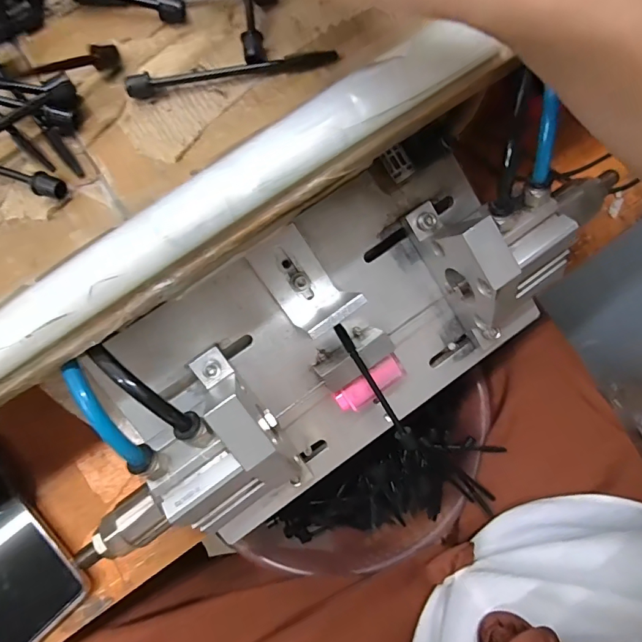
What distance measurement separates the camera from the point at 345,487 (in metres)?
0.49

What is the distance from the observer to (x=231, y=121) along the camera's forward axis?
21.0 centimetres

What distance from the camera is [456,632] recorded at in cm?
34.2

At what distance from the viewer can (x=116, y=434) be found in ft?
0.68

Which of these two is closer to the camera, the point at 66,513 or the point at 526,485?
the point at 66,513

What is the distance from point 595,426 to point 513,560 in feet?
0.54

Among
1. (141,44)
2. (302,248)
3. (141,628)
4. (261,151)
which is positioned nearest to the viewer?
(261,151)

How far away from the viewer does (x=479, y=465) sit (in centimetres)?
47.8

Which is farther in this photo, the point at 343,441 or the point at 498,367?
the point at 498,367

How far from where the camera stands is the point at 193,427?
8.62 inches

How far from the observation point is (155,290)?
203 mm

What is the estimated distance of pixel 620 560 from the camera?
1.133ft

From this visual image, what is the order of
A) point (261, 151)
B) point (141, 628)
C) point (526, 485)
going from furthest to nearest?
1. point (526, 485)
2. point (141, 628)
3. point (261, 151)

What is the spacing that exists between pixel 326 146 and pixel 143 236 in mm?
90

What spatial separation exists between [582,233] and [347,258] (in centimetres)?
19.7

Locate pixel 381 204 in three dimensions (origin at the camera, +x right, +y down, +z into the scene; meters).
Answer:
(0.041, -0.078, 0.295)

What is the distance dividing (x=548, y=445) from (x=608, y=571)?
0.428 ft

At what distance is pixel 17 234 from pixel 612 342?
985 millimetres

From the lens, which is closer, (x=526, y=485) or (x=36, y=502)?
(x=36, y=502)

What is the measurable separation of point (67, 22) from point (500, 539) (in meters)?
0.49

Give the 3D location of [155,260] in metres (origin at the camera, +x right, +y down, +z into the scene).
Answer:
(-0.072, -0.026, 0.192)

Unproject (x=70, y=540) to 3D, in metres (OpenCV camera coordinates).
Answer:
(-0.180, 0.158, 0.316)

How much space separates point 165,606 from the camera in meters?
0.41
